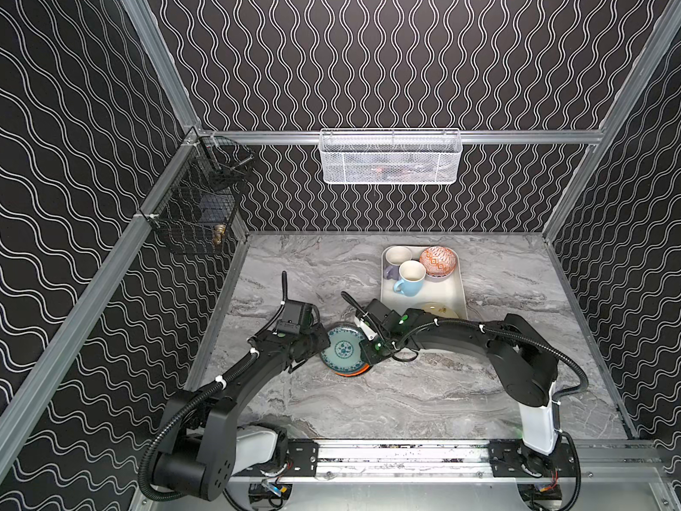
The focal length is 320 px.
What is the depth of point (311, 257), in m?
1.154
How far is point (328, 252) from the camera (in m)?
1.174
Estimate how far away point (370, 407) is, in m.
0.835
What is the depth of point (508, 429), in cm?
80.2
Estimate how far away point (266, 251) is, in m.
1.175
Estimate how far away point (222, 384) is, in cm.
47.0
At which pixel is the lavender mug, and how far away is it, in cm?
(392, 273), 105.7 cm
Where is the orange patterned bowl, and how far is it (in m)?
(437, 261), 1.086 m
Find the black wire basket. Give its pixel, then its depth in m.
(192, 212), 0.948 m
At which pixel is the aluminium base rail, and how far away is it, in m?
(363, 462), 0.765 m
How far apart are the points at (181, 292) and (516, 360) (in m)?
0.864
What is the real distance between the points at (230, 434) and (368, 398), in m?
0.465
